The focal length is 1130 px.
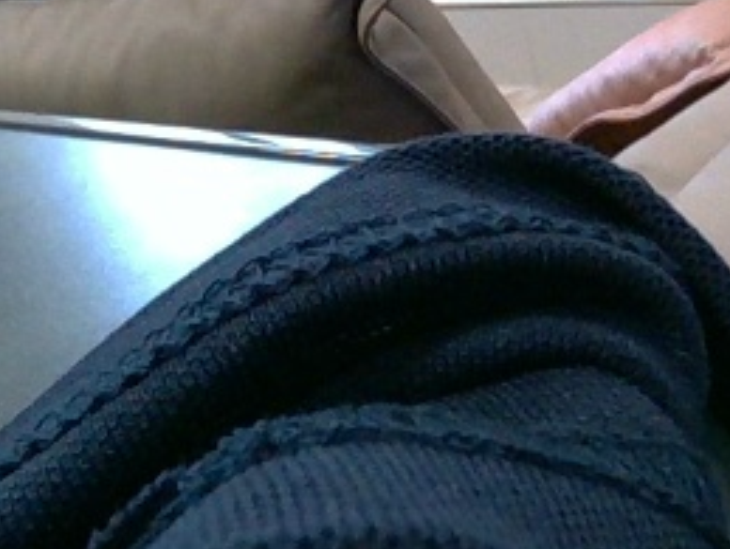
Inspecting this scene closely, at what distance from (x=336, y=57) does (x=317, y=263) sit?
693 mm

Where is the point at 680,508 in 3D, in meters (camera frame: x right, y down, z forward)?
(0.020, 0.015, 0.069)

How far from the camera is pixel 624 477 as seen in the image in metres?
0.067

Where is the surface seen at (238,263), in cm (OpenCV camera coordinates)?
(-0.8, -0.1, 7.8)

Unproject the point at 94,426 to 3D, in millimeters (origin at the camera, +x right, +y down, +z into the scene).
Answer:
(-17, 9, 72)

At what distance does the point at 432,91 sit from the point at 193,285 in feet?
2.288

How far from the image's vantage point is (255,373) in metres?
0.071

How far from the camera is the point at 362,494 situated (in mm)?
65

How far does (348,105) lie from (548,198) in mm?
689

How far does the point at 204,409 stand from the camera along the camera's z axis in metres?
0.071

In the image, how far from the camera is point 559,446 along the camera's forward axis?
0.220 feet

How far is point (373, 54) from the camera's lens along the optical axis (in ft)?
2.449

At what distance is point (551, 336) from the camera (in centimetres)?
7.2

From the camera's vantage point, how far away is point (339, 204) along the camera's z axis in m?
0.085

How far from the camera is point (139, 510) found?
7.0 centimetres

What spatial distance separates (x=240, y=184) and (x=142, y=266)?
0.219 feet

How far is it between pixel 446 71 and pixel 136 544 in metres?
0.717
